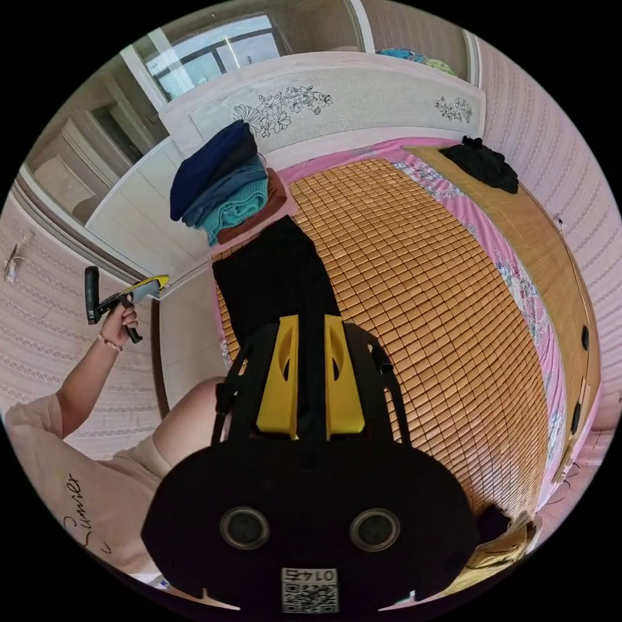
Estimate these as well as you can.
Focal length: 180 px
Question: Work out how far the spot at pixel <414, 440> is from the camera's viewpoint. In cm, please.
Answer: 33.2 cm

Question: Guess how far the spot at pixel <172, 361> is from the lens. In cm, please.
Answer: 116.5 cm

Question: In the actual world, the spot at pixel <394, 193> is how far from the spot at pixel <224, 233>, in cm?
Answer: 61.4 cm

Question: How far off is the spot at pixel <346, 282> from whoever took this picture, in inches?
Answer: 18.4 in

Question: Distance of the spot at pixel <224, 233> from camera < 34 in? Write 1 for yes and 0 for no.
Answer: 1

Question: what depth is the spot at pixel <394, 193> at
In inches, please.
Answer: 21.2 in

